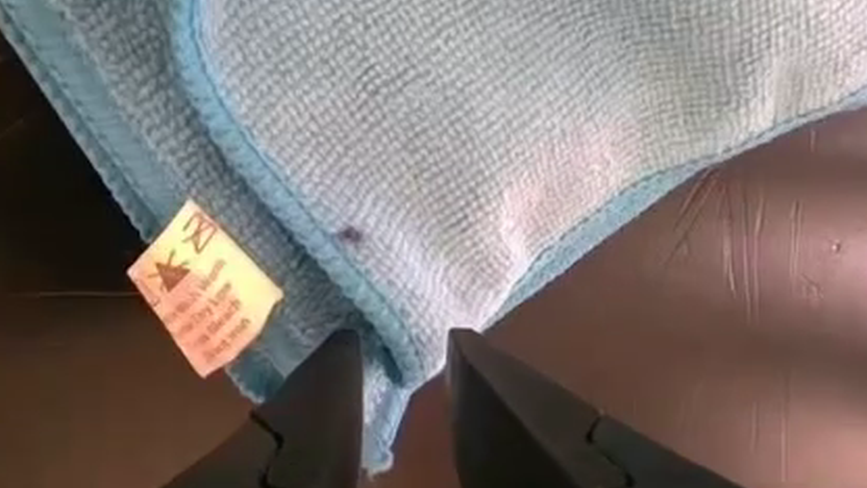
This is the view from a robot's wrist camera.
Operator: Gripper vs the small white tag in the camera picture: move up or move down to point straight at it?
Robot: up
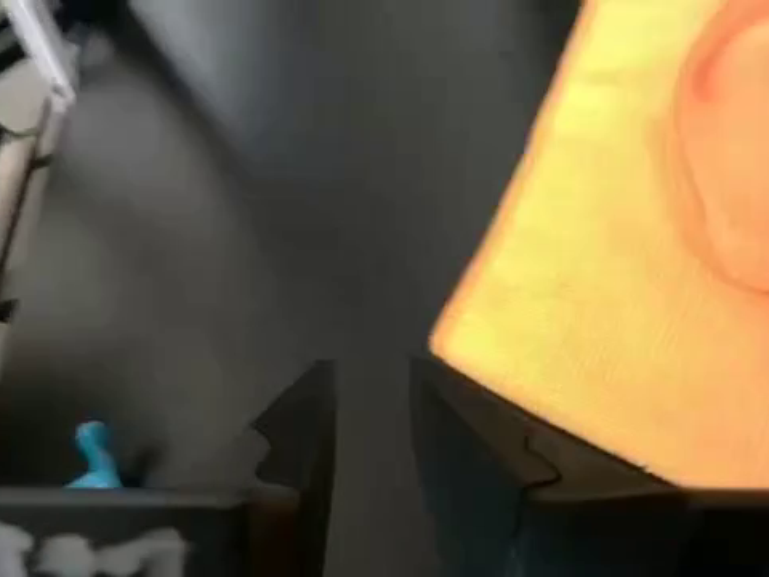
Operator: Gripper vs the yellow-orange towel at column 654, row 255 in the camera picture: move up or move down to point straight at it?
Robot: up
